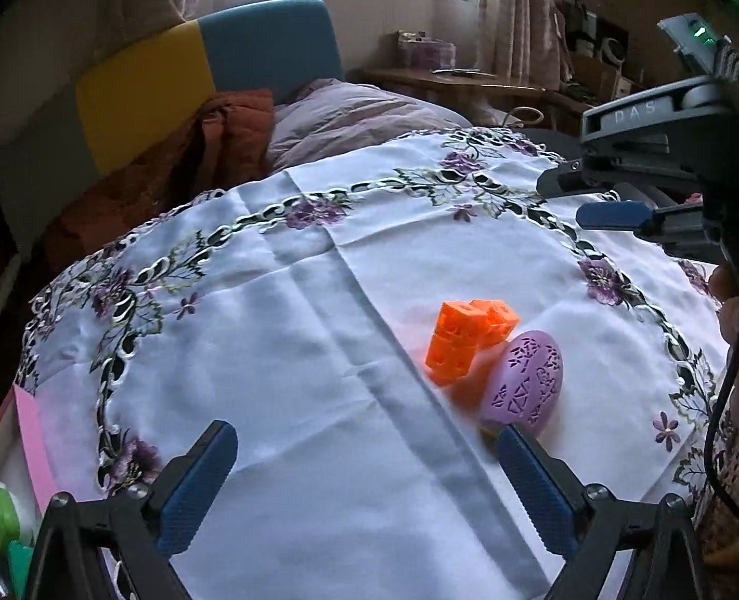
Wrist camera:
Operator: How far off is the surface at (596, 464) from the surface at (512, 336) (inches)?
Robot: 4.0 inches.
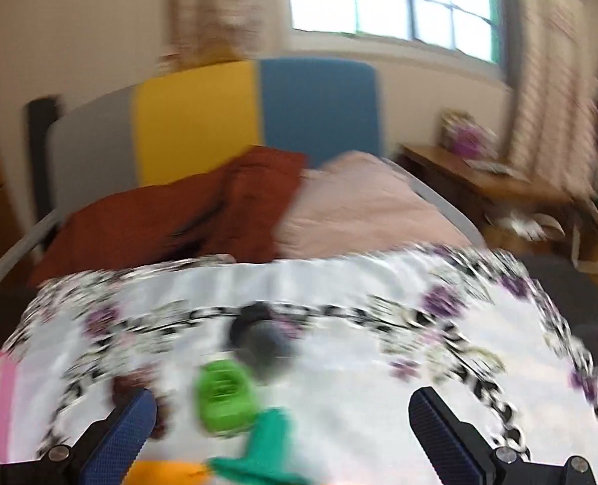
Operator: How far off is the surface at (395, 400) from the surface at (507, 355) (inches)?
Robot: 6.1 inches.
